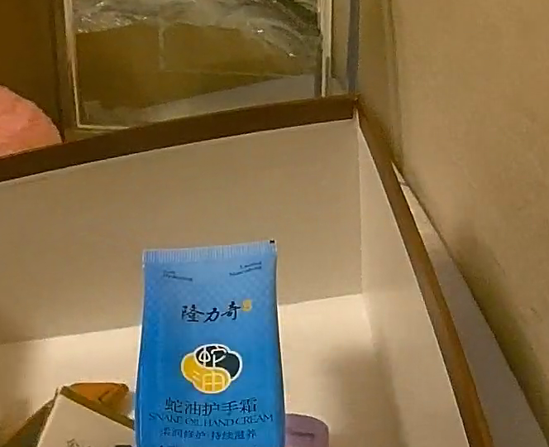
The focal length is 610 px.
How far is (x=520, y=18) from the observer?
0.224 m

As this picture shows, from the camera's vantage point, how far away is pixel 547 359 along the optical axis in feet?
0.825

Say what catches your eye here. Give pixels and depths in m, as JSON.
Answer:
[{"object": "blue plastic hand-cream tube", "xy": [210, 405], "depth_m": 0.147}]

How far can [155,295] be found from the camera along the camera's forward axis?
0.173 m

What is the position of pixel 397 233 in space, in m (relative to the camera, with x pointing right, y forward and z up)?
(0.041, 0.207, -0.003)

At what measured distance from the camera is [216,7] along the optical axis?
36.8 cm

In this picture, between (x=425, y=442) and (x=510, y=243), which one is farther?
(x=510, y=243)

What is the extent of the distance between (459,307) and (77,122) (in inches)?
11.41

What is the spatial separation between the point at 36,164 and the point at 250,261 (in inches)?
4.76

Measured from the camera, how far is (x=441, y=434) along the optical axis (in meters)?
0.172

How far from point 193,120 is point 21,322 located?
0.150 meters

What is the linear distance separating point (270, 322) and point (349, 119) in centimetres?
11.4

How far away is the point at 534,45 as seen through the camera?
0.220m

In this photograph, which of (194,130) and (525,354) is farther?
(525,354)

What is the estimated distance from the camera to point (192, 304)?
170 mm

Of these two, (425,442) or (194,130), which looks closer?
(425,442)

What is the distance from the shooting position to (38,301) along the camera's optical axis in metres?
0.300

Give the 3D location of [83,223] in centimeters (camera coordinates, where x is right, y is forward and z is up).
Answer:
(-8.6, 27.1, 0.1)
